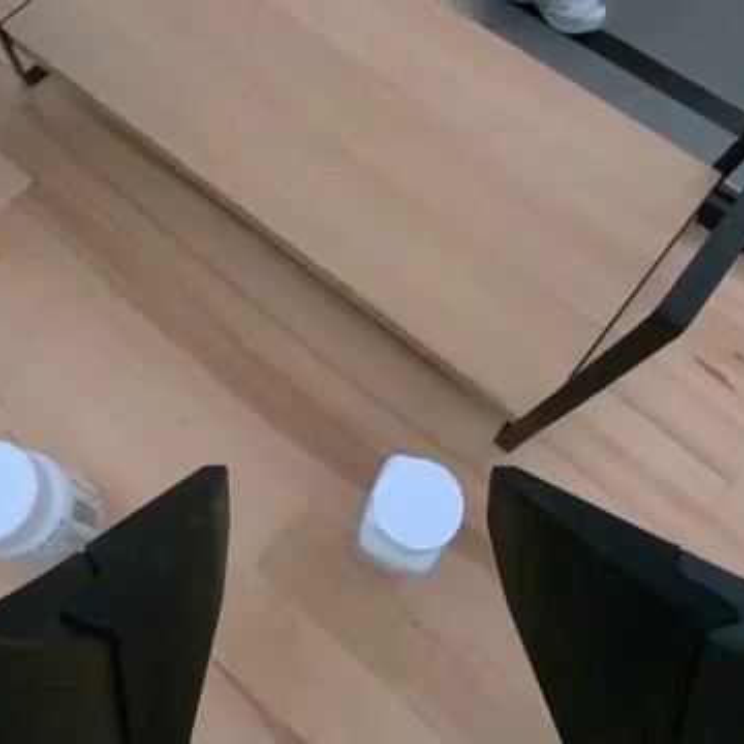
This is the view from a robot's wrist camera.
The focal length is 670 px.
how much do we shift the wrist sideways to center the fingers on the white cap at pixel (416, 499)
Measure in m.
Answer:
0.038 m right to line up with the white cap at pixel (416, 499).
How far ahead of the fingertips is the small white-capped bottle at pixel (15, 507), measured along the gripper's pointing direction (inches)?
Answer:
Something like 5.6 in.
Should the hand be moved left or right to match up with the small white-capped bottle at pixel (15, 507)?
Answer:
Left.
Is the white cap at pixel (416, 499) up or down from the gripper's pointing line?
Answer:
For pointing at the white cap at pixel (416, 499), the required vertical shift in gripper coordinates is down.
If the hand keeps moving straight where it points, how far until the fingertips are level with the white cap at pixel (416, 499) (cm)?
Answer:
15.3 cm along the approach axis.
